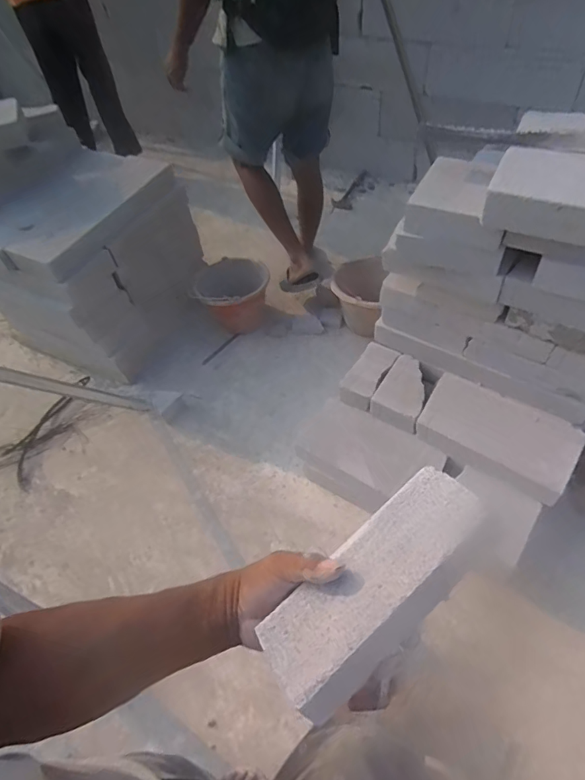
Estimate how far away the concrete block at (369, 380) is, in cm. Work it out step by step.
Edge pixels: (382, 345), (348, 405)
True size ≈ 20.3 cm
Size in pixels = √((382 - 348)² + (405 - 345)²) = 69 px
Focal length ≈ 480 px
Depth = focal length · true size / size in pixels = 480 · 20.3 / 69 = 141.2 cm
